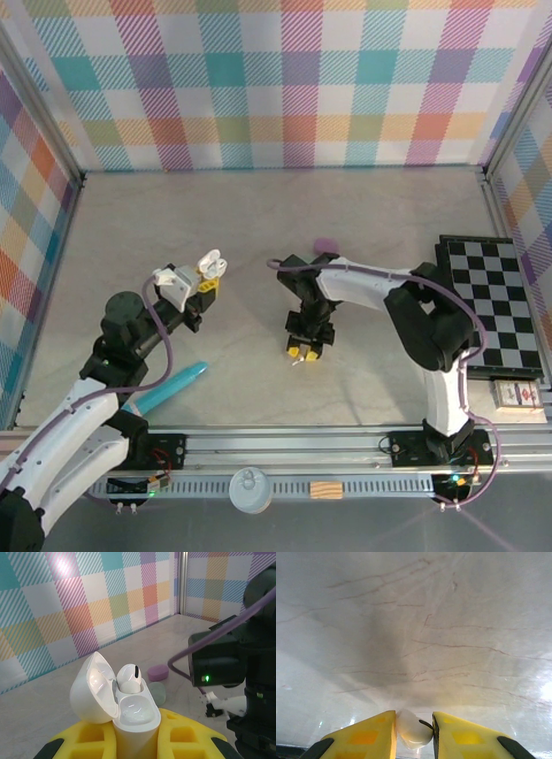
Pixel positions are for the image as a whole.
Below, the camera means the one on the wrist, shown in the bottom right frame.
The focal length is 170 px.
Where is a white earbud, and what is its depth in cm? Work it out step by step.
Location: (414, 729)
Edge pixels: (403, 741), (419, 718)
Apparent size = sqrt((419 - 403)^2 + (741 - 718)^2) = 28 px
Actual size: about 1.4 cm
Depth = focal length * actual size / apparent size = 170 * 1.4 / 28 = 8.5 cm
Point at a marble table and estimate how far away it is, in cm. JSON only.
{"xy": [448, 616], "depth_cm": 5.2}
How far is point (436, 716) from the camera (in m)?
0.081
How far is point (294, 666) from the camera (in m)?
0.086
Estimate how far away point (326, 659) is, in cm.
7.8
